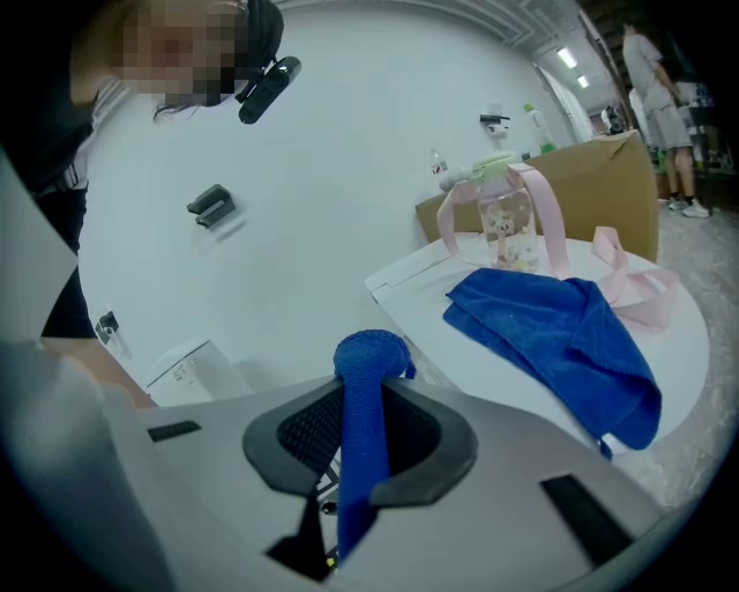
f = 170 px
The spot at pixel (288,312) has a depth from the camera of 74.7 centimeters.
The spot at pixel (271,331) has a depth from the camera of 74.5 centimeters.
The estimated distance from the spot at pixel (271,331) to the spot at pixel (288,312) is 12.4 centimeters.
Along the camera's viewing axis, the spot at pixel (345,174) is 68.4 centimeters out.
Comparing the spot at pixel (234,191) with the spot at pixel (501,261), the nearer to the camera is the spot at pixel (501,261).
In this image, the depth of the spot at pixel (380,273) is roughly 58.1 centimeters.
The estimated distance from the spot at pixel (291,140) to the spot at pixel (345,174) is 30.0 centimeters.
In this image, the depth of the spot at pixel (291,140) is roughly 59.7 centimeters.
